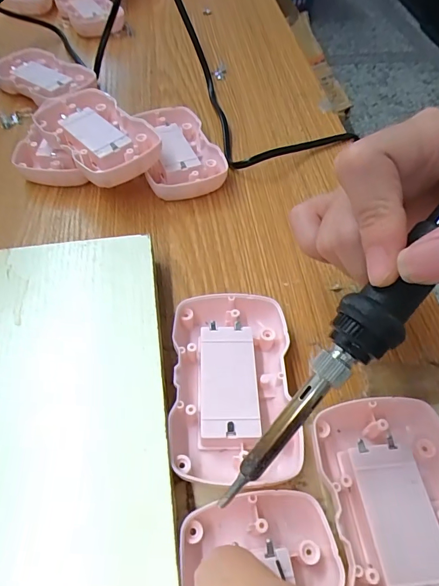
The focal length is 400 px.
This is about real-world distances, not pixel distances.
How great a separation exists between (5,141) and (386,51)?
2.59m

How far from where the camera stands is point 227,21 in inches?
17.59

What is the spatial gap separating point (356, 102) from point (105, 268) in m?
1.98

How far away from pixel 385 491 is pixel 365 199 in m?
0.11

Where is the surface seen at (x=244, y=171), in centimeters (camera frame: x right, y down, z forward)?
(1.8, -8.7, 28.4)

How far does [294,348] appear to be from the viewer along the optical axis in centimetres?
20.7

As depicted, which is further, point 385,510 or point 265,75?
point 265,75

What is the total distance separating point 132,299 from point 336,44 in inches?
102.27

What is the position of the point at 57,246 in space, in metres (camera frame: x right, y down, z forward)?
(-0.088, -0.025, 0.214)

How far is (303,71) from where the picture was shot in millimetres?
386

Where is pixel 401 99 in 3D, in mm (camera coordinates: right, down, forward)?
(863, -921, 1903)

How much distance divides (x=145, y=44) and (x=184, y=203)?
0.24 m

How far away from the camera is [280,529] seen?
15.7cm

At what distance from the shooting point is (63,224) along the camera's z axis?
251 millimetres

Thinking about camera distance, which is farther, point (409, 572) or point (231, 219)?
point (231, 219)

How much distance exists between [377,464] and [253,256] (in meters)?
0.13

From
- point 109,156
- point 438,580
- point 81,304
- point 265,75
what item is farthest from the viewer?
point 265,75

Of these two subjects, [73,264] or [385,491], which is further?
[73,264]

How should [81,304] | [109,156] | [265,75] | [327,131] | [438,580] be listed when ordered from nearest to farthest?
1. [438,580]
2. [81,304]
3. [109,156]
4. [327,131]
5. [265,75]

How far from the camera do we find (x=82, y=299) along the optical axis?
19.6cm

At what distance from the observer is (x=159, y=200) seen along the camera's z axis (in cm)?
26.5

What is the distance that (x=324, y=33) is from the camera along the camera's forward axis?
2.32 m

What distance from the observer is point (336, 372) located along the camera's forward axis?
135mm
